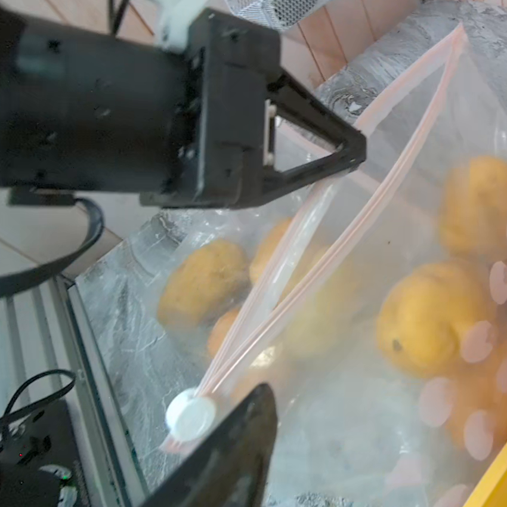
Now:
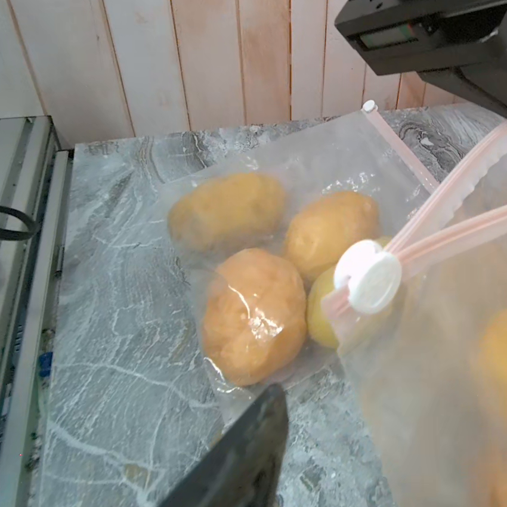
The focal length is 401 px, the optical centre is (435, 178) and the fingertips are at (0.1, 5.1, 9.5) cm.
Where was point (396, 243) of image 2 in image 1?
[206, 380]
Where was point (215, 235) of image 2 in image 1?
[198, 314]
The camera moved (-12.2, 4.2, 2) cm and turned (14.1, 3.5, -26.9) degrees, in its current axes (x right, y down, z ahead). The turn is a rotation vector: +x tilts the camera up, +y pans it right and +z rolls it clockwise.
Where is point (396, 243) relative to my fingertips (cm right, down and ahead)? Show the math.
In image 1: (206, 380)
Lens distortion: small
With the camera's turn undone = (206, 380) rotated by (-14.1, -3.5, 26.9) degrees = (33, 366)
Shift in x = 33 - 396 = -363 px
Pixels from centre = 33 - 435 = -402 px
Depth = (focal length * move right - pixels from centre * move ahead) / shift = (401 * (-12.2) - (-402) * 2) / (-363) = (-4892.2 - (-804)) / (-363) = -4088.2 / (-363) = 11.3 cm
Right of the camera = (x - centre x) * depth / focal length = (396 - 435) * 11.3 / 401 = -1.1 cm
Down from the camera = (y - centre y) * depth / focal length = (243 - 178) * 11.3 / 401 = 1.8 cm
From the fingertips = (right, down, depth) - fingertips = (-1.1, 1.8, 11.3) - (0.1, 5.1, 9.5) = (-1.2, -3.3, 1.8) cm
If I closed now, would that point be between the fingertips? no
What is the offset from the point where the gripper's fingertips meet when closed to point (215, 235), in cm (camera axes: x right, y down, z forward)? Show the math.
In image 1: (198, 314)
Lens distortion: small
With the camera's turn undone = (198, 314) rotated by (-14.1, -3.5, 26.9) degrees = (76, 289)
Shift in x = 76 - 215 = -139 px
Pixels from centre = 76 - 435 = -359 px
Depth = (focal length * move right - pixels from centre * move ahead) / shift = (401 * (-12.2) - (-359) * 2) / (-139) = (-4892.2 - (-718)) / (-139) = -4174.2 / (-139) = 30.0 cm
Right of the camera: about -16.4 cm
Down from the camera: about 4.0 cm
From the fingertips = (right, down, depth) - fingertips = (-16.4, 4.0, 30.0) - (0.1, 5.1, 9.5) = (-16.5, -1.1, 20.5) cm
If I closed now, would that point be between the fingertips? no
